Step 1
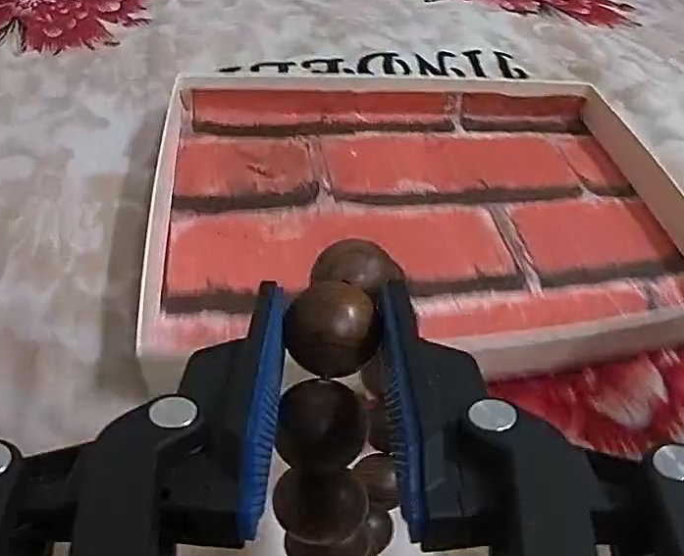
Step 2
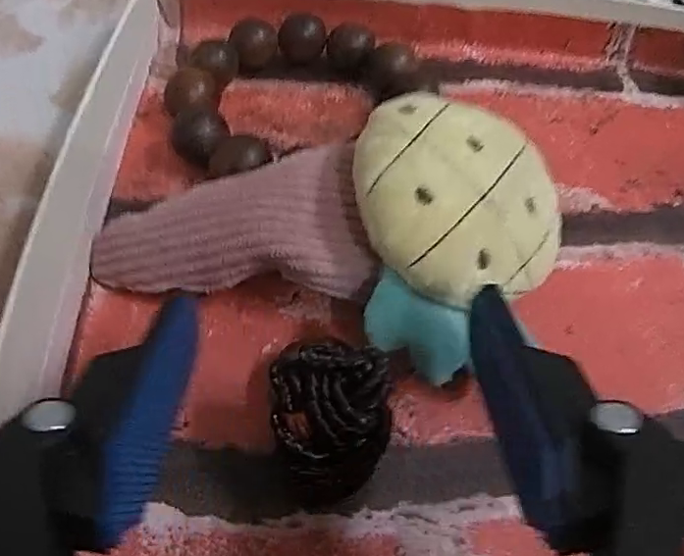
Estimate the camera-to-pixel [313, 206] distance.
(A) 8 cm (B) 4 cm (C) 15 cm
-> (C)
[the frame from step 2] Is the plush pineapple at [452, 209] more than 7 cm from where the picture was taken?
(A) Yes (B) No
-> (A)
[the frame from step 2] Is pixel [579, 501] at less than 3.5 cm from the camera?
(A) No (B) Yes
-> (A)
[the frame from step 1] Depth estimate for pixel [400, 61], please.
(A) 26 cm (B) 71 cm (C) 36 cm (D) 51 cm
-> (D)
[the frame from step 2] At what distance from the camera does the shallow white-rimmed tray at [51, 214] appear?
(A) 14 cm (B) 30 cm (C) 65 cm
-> (A)
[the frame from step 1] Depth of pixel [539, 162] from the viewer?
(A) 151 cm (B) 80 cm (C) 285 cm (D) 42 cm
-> (D)
